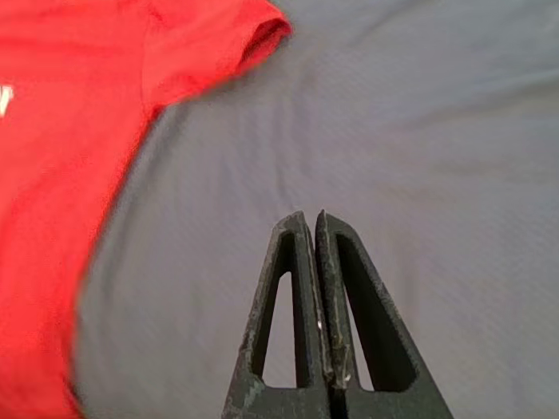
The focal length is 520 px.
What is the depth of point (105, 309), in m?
0.442
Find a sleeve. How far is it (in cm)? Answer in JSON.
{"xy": [219, 29], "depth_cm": 46.8}
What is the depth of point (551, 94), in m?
0.415
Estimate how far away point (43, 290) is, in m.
0.454
